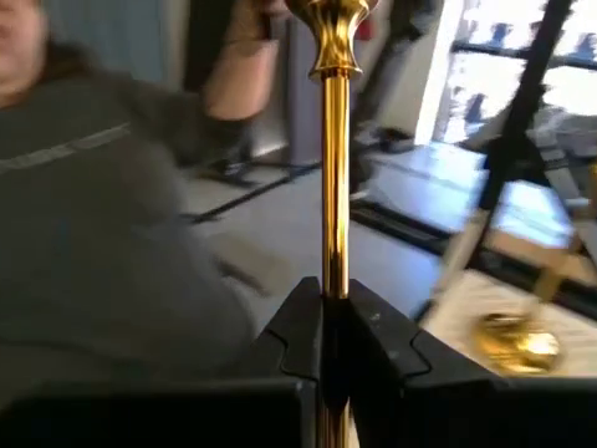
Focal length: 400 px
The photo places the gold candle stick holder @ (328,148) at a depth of 0.1 meters.
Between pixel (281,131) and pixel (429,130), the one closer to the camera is pixel (281,131).
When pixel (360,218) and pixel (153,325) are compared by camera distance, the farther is pixel (360,218).
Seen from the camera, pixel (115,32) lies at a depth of 1.8 meters.
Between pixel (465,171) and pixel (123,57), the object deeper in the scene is pixel (465,171).
